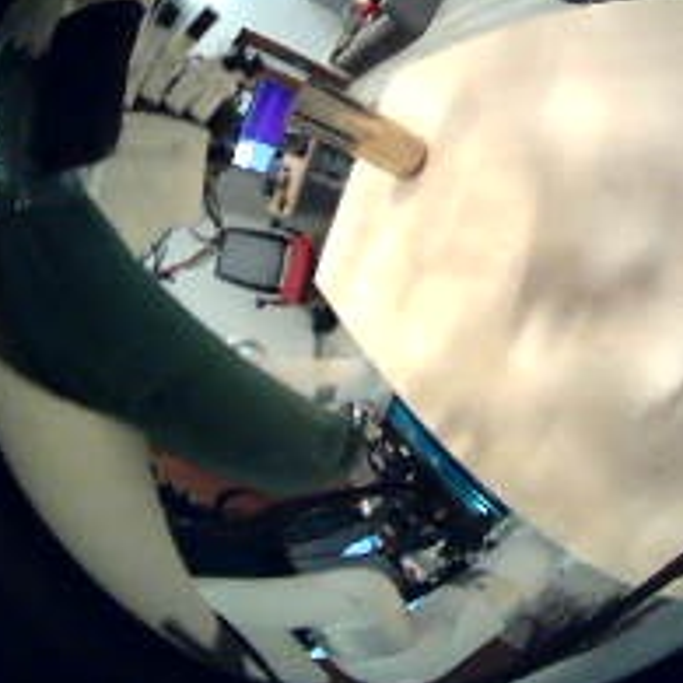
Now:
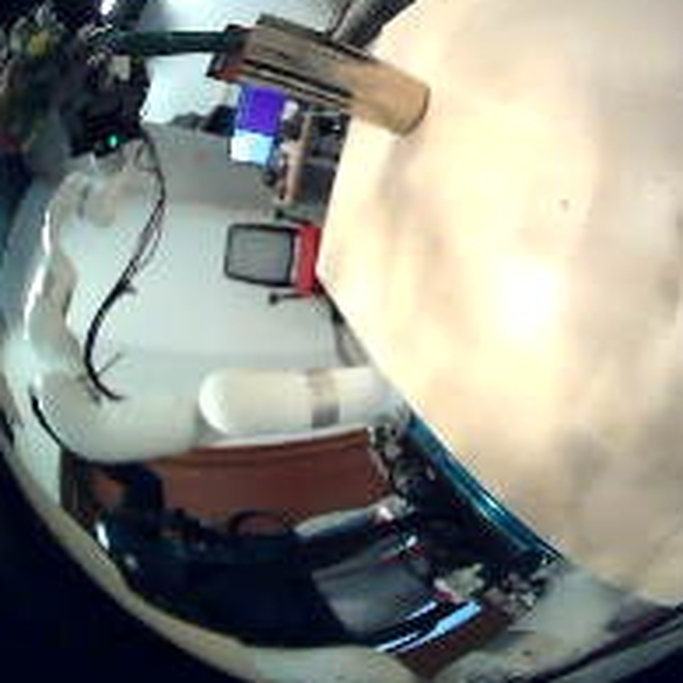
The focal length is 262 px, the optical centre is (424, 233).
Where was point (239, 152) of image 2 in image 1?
[241, 157]
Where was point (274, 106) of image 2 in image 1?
[280, 116]
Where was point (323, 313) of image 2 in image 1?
[306, 320]
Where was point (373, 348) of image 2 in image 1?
[365, 345]
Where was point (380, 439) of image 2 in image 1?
[362, 421]
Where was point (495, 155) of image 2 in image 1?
[470, 209]
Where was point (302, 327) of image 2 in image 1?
[286, 331]
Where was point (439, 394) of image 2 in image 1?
[417, 376]
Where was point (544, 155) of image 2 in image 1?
[501, 214]
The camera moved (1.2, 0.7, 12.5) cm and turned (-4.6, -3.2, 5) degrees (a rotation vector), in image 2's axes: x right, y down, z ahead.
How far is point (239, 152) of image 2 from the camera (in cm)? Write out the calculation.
Same point in image 1: (241, 157)
Lens distortion: too large to triangulate
Estimated depth: about 168.4 cm
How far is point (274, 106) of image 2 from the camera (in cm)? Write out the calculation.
Same point in image 1: (280, 116)
Lens distortion: too large to triangulate
Estimated depth: about 161.3 cm
